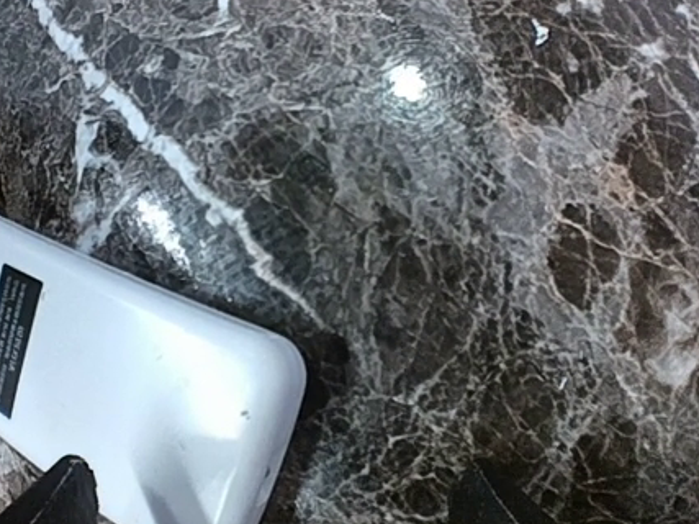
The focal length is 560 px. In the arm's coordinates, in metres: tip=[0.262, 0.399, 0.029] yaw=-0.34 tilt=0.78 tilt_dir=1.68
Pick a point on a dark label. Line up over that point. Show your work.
Dark label: at (18, 290)
Spot straight below the gripper: (310, 470)
Gap right in the picture ≈ -0.070 m
Gap up in the picture ≈ 0.039 m
Picture right, in the arm's axes = (cos(yaw), sin(yaw)) = (cos(-0.34), sin(-0.34)) = (0.943, -0.333)
Picture up, in the arm's axes = (-sin(yaw), cos(yaw)) = (0.333, 0.943)
Move = gap right × picture right + gap up × picture up = -0.070 × (0.943, -0.333) + 0.039 × (0.333, 0.943) = (-0.053, 0.060) m
New position = tip + move = (0.262, 0.399) + (-0.053, 0.060) = (0.209, 0.459) m
Length of the move = √((-0.053)² + 0.060²) = 0.080 m
Lined up already (within 0.02 m)? 0.080 ≥ 0.02, so no
